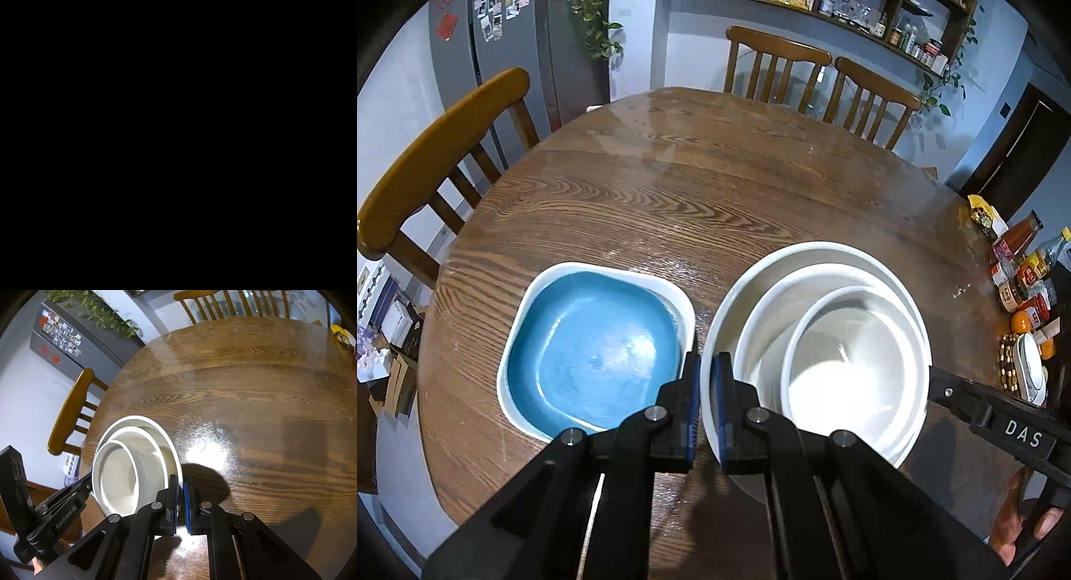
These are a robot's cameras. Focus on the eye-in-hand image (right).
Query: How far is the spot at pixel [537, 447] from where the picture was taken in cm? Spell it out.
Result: fourteen centimetres
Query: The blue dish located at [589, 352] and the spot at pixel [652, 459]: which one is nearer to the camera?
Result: the spot at pixel [652, 459]
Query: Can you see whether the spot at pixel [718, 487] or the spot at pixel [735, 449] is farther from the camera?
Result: the spot at pixel [718, 487]
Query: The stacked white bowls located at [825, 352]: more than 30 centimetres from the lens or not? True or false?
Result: false
